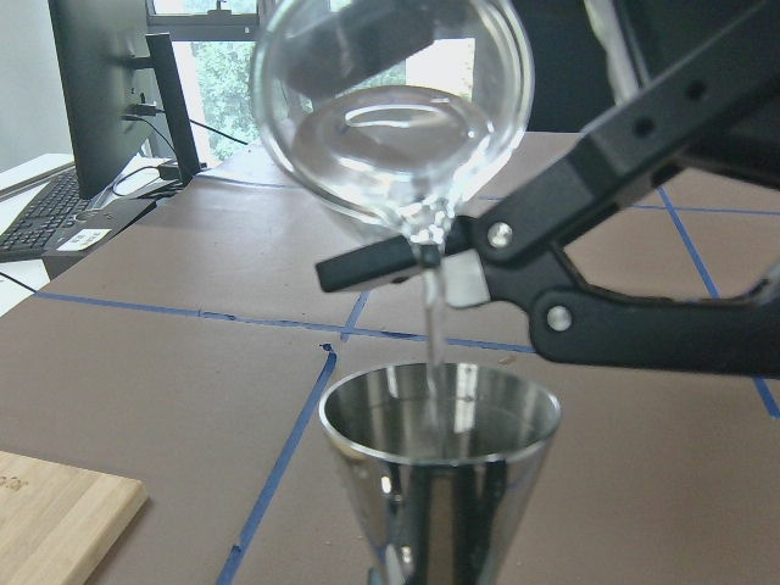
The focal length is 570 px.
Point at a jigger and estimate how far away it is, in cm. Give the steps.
Position in the image: (436, 492)
Edges: (339, 474), (538, 474)
Size in the image = 538 - 339 = 199 px
Real size ≈ 5.9 cm
Distance from the camera = focal length × real size / size in the image = 570 × 5.9 / 199 = 16.9 cm
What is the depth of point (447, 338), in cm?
59.5
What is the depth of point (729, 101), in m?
0.094
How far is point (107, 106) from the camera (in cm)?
90.6
